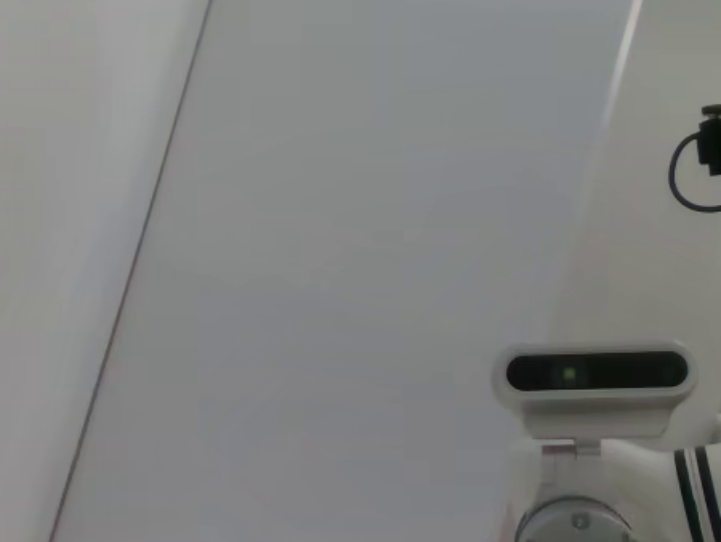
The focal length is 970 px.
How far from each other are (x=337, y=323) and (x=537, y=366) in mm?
343

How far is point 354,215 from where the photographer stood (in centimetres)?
80.2

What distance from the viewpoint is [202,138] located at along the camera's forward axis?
2.729 feet

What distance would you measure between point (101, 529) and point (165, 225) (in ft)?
0.852

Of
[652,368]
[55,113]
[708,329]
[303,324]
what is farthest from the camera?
[708,329]

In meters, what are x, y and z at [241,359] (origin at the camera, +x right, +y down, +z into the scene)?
(-0.099, 0.074, 0.811)

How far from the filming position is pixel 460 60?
80.8 centimetres

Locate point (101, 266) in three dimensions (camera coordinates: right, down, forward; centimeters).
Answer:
(-20.6, -0.3, 78.8)

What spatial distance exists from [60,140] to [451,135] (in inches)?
11.83

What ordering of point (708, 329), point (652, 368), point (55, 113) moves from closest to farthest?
1. point (652, 368)
2. point (55, 113)
3. point (708, 329)

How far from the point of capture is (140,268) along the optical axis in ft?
2.722

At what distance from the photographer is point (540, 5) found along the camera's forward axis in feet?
2.646

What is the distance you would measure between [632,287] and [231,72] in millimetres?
998

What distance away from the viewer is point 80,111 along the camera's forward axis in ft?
2.341

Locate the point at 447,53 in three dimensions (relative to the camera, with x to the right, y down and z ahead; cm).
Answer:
(7.2, -17.9, 81.1)

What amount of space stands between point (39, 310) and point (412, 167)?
0.308 m

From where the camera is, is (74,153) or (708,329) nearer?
(74,153)

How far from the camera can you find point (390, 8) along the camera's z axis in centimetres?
82.6

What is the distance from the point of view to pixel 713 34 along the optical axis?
1739 millimetres

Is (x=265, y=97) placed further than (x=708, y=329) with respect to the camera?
No

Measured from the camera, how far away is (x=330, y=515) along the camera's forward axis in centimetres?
78.3

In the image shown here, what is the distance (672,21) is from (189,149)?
1213 mm

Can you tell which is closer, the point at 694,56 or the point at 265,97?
the point at 265,97
